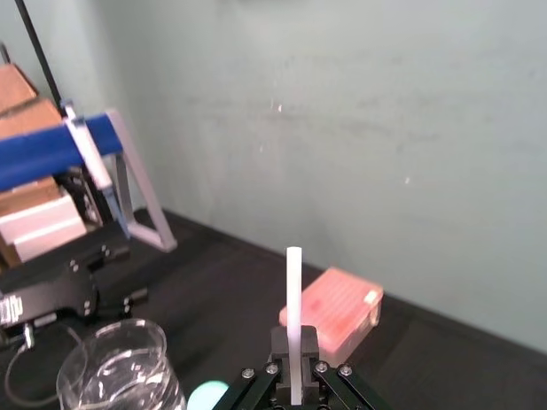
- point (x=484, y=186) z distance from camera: 0.63 metres
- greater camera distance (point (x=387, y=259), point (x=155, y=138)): Point (x=155, y=138)
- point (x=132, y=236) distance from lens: 0.76 metres
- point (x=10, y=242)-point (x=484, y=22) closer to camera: Point (x=484, y=22)
